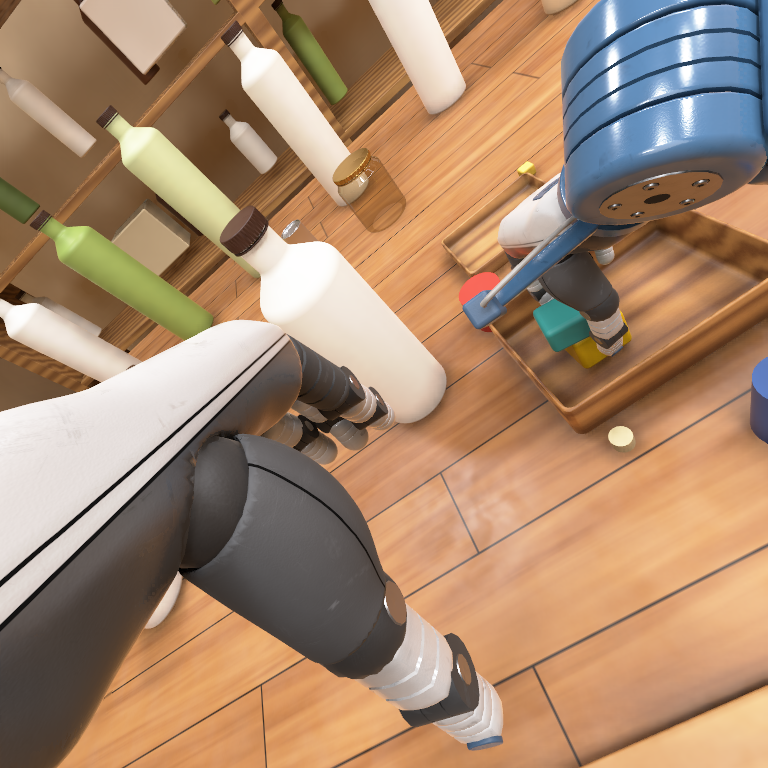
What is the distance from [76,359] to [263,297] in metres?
1.01

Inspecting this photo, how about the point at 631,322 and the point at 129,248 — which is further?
the point at 129,248

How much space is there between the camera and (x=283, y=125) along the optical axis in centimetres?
94.7

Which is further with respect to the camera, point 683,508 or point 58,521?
point 683,508

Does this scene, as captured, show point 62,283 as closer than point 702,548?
No

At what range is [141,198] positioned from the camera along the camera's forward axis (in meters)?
2.20

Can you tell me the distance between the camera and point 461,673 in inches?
5.83

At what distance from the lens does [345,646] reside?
0.11 meters

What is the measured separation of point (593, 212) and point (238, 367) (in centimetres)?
19.2

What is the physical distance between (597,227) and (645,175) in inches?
3.48

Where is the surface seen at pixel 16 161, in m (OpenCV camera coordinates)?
(-1.725, -1.045, 1.962)

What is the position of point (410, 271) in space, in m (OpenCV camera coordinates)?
(0.050, -0.214, 0.795)

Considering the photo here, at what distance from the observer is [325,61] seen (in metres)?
1.60

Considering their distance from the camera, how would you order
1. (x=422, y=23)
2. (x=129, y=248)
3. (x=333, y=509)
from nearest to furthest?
(x=333, y=509)
(x=422, y=23)
(x=129, y=248)

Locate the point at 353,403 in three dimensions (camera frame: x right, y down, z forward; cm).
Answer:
(-1.7, 1.1, 22.6)

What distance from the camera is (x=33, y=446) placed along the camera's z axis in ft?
0.23

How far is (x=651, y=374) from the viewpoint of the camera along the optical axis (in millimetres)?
412

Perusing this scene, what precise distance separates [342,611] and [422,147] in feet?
3.70

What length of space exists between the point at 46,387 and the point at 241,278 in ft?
6.88

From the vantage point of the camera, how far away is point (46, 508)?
0.07 metres

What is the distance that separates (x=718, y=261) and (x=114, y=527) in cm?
59.0

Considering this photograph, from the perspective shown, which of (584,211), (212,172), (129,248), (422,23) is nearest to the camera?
(584,211)

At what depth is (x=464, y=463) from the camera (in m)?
0.52
